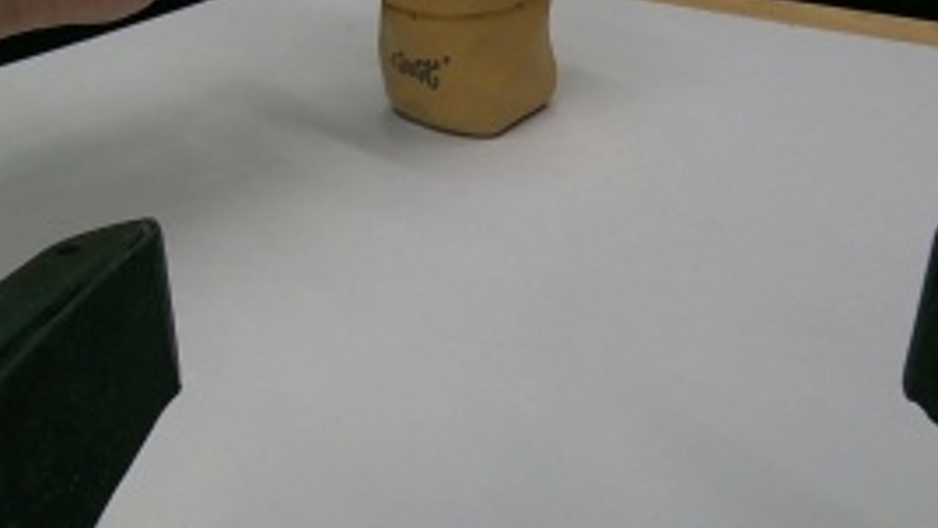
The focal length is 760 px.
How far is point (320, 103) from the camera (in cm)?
40.3
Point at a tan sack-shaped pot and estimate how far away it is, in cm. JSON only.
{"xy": [463, 15], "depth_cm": 31.8}
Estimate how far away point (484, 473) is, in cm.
19.3
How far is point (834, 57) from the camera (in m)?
0.39
